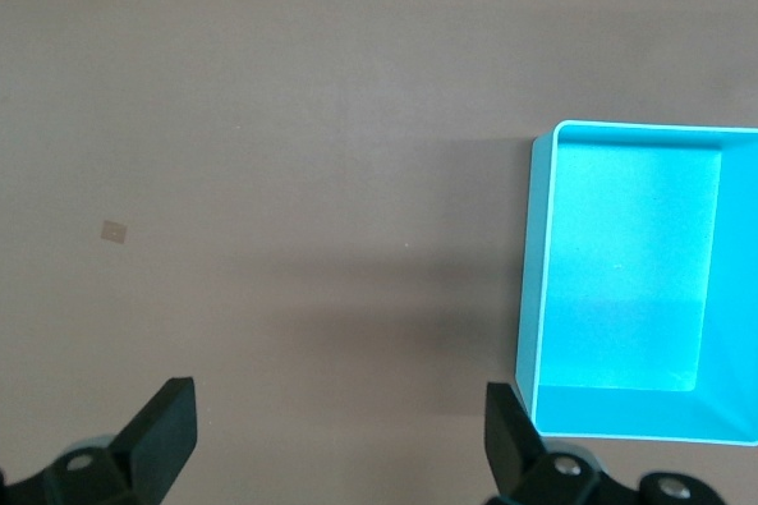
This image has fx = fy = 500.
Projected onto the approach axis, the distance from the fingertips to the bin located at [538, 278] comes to 34.0 centimetres.
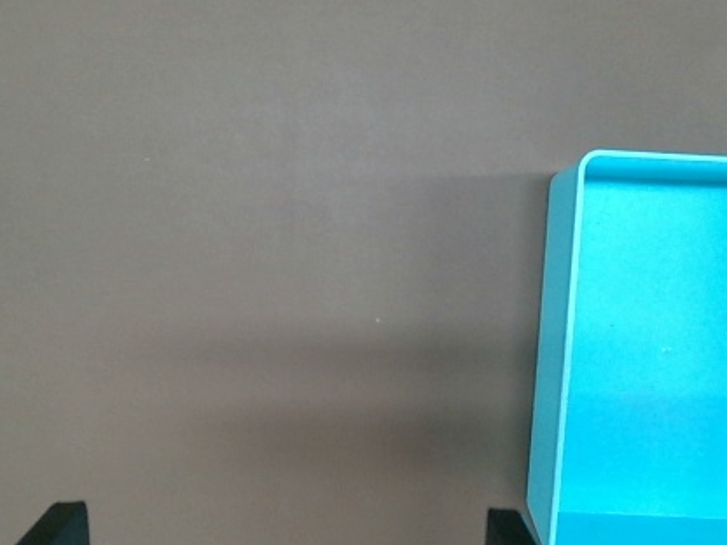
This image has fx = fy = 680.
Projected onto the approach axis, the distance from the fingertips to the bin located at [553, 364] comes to 36.2 centimetres.
